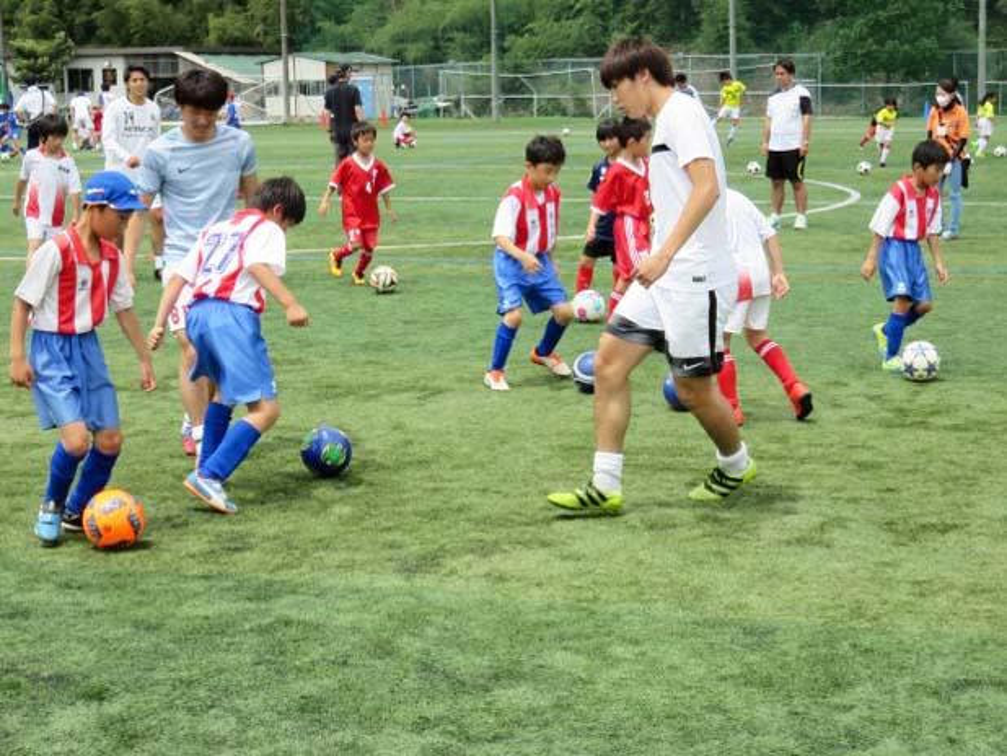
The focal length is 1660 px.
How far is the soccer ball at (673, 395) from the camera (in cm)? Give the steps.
Edge pixels: (666, 375), (683, 412)
True span ≈ 24.9 cm
Span in the image = √((683 - 666)² + (412 - 375)²) = 41 px
Distance from the camera = focal length · true span / span in the image = 1660 · 24.9 / 41 = 1008.1 cm
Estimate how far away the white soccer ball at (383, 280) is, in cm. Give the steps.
Edge pixels: (368, 279), (399, 279)
True span ≈ 29.5 cm
Span in the image = 399 - 368 = 31 px
Distance from the camera = focal length · true span / span in the image = 1660 · 29.5 / 31 = 1579.7 cm
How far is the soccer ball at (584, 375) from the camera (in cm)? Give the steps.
Edge pixels: (587, 351), (587, 394)
True span ≈ 28.3 cm
Span in the image = 394 - 351 = 43 px
Distance from the camera = focal length · true span / span in the image = 1660 · 28.3 / 43 = 1092.5 cm
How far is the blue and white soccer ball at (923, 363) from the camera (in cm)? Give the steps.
Edge pixels: (920, 340), (920, 382)
True span ≈ 27.8 cm
Span in the image = 382 - 340 = 42 px
Distance from the camera = focal length · true span / span in the image = 1660 · 27.8 / 42 = 1098.8 cm
